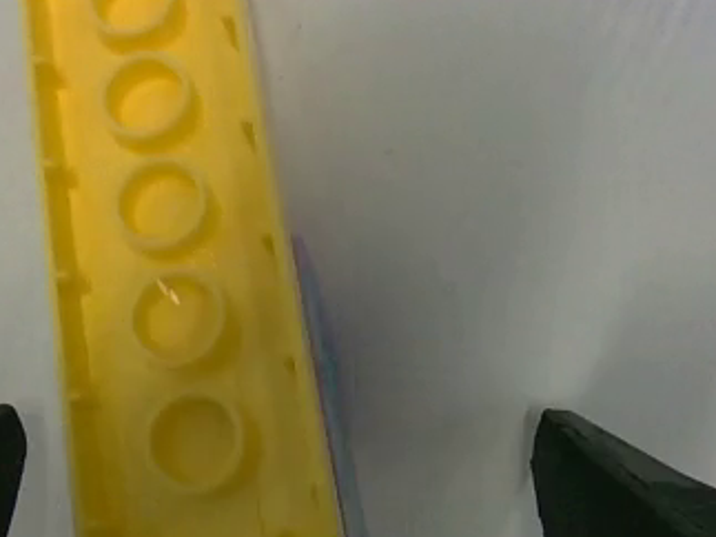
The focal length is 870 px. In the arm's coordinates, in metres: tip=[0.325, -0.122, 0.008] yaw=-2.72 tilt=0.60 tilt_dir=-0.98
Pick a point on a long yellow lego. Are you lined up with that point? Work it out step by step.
Long yellow lego: at (200, 460)
Spot straight below the gripper: (273, 428)
Error right in the picture ≈ -0.004 m
Error up in the picture ≈ 0.011 m (as if seen from straight overhead; perspective puts the point's pixel below the landing spot)
Picture right, in the arm's axes = (cos(yaw), sin(yaw)) = (cos(-2.72), sin(-2.72)) = (-0.912, -0.409)
Picture up, in the arm's axes = (-sin(yaw), cos(yaw)) = (0.409, -0.912)
Move = error right × picture right + error up × picture up = -0.004 × (-0.912, -0.409) + 0.011 × (0.409, -0.912) = (0.008, -0.008) m
Goal = tip + move = (0.325, -0.122) + (0.008, -0.008) = (0.333, -0.130) m
Length of the move = √(0.008² + (-0.008)²) = 0.011 m
Lined up (within 0.02 m)? 0.011 < 0.02, so yes
